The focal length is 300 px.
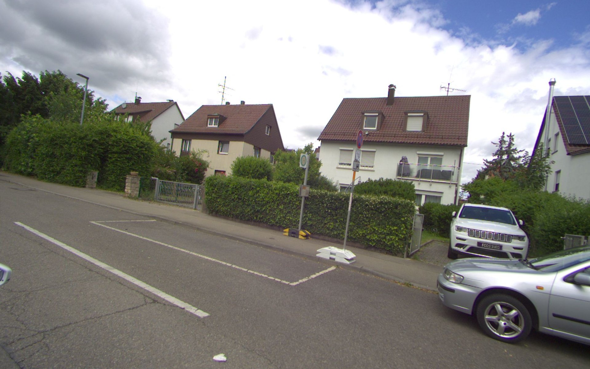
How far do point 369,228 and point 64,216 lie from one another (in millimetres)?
8649

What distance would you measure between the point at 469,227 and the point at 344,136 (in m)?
17.1

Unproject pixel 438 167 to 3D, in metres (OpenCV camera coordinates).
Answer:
(10.34, -1.77, 21.98)

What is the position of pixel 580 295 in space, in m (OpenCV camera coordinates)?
(3.29, 1.14, 3.51)

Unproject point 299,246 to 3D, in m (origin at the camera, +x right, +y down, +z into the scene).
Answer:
(0.09, 1.37, 8.13)

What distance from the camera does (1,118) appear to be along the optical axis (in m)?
21.5

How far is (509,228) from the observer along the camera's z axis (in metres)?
8.48

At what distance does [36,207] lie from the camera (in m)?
9.53

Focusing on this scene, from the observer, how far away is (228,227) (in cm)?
981

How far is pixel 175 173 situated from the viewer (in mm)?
25460

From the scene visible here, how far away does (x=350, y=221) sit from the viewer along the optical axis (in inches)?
350

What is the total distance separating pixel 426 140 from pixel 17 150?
27.8 metres

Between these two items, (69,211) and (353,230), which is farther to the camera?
(69,211)

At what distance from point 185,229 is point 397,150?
1814cm

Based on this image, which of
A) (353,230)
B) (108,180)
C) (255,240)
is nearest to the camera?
(255,240)

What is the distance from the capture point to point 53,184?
17.2 meters

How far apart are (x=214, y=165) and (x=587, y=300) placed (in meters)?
29.7

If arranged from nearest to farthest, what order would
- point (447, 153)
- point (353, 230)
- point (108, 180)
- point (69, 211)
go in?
point (353, 230), point (69, 211), point (108, 180), point (447, 153)

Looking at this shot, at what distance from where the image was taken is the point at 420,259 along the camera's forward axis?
849cm

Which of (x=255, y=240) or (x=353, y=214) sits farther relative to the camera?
(x=353, y=214)

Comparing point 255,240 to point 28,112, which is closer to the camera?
point 255,240

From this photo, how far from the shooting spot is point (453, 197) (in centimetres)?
1947

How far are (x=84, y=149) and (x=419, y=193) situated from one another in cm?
2044
